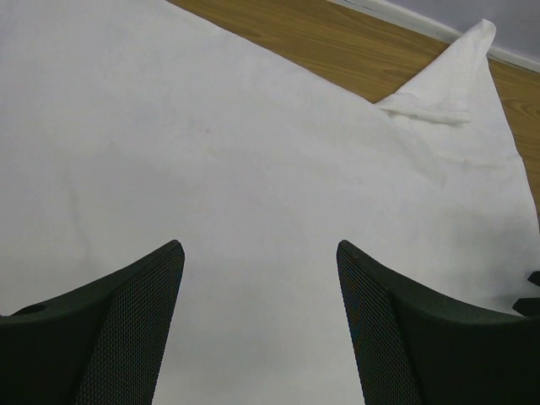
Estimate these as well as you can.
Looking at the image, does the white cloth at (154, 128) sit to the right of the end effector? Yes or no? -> no
